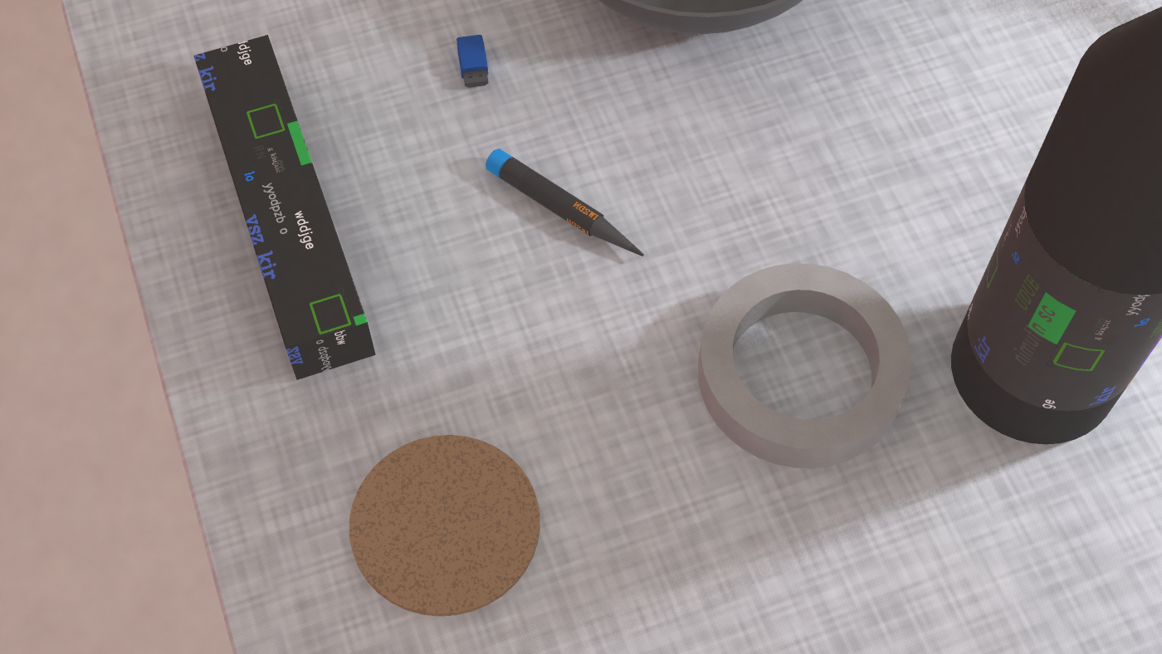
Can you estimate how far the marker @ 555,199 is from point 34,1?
58.1 inches
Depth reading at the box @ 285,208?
32.4 inches
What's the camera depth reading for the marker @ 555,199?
33.7 inches
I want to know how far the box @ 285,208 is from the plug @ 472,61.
6.2 inches
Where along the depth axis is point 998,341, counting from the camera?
29.4 inches
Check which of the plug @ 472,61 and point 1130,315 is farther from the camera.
the plug @ 472,61
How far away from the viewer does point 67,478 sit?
68.8 inches
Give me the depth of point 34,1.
82.0 inches
